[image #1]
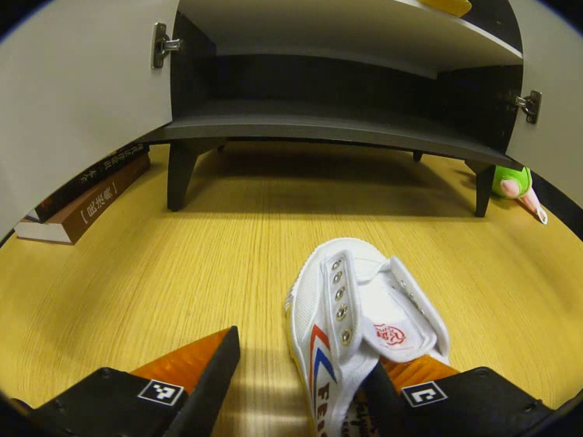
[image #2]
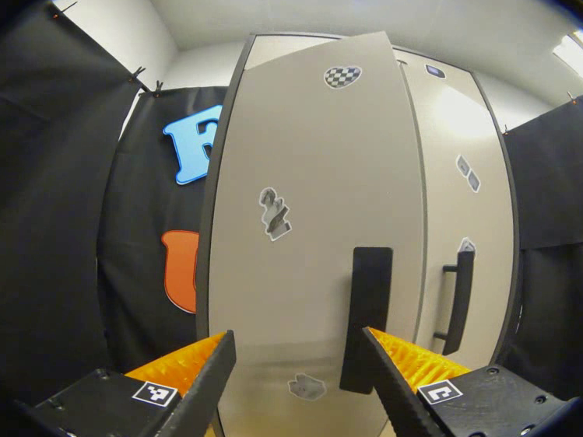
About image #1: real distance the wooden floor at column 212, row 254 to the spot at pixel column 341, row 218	155 mm
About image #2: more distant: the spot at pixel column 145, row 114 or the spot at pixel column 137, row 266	the spot at pixel column 145, row 114
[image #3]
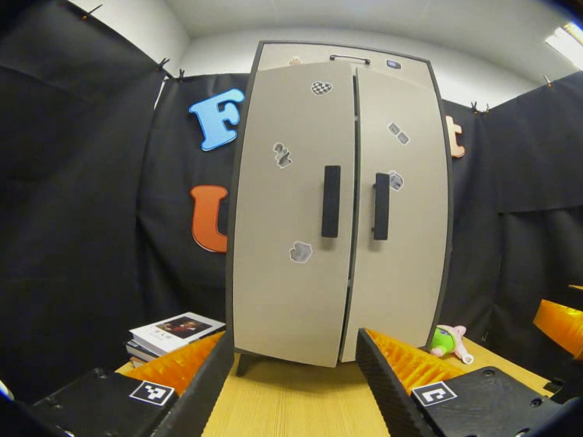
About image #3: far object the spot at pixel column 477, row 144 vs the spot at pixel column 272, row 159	the spot at pixel column 477, row 144
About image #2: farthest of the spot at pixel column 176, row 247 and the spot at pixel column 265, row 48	the spot at pixel column 176, row 247
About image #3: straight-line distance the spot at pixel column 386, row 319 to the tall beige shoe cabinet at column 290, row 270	237 mm
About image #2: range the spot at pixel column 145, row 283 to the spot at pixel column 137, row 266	68 mm
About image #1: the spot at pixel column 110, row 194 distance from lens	300 mm
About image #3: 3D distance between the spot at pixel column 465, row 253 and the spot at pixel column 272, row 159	1050 mm
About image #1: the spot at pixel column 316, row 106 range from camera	346 mm
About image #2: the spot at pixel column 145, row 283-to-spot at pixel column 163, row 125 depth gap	134 mm
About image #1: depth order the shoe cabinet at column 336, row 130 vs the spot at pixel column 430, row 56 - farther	the spot at pixel column 430, row 56
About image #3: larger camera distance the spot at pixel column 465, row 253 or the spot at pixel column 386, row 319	the spot at pixel column 465, row 253
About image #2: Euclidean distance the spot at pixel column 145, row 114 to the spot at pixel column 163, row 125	108 mm
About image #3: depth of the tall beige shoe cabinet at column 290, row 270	447 mm
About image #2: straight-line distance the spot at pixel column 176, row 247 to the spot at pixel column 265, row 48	678 mm
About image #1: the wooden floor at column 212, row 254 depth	233 mm
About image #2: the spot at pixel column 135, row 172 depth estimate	741 mm
